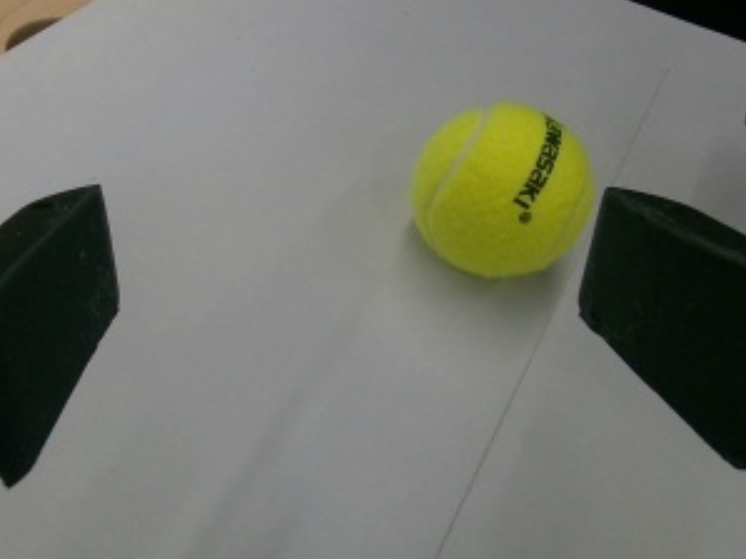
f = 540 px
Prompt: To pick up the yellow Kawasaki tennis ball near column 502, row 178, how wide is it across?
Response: around 6.3 centimetres

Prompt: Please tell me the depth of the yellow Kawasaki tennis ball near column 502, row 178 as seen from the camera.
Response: around 18.2 centimetres

